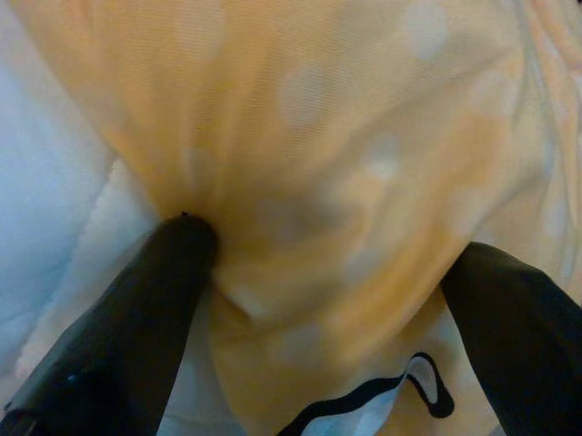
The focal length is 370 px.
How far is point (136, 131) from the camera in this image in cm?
8.2

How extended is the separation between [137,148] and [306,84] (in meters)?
0.041

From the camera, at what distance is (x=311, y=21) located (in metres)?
0.074

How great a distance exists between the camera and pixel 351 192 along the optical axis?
0.266 feet

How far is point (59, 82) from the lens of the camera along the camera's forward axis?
0.276 feet

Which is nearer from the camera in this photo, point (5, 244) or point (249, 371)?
point (5, 244)

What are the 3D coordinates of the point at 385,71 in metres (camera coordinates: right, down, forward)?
(0.020, -0.033, 0.082)

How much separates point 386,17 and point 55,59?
2.90 inches

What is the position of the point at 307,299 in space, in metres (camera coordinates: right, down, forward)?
(0.003, 0.019, 0.090)

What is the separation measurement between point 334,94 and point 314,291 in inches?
1.79

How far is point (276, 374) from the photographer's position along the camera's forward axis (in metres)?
0.092

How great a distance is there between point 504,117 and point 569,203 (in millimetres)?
38

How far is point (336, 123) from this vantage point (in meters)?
0.081

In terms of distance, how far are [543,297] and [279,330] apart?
5.6 cm

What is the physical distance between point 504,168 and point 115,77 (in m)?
0.095

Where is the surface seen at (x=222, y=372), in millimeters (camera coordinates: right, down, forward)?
(-18, 38, 90)

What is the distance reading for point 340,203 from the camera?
0.265 feet

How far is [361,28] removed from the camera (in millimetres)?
79

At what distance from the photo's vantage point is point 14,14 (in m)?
0.071
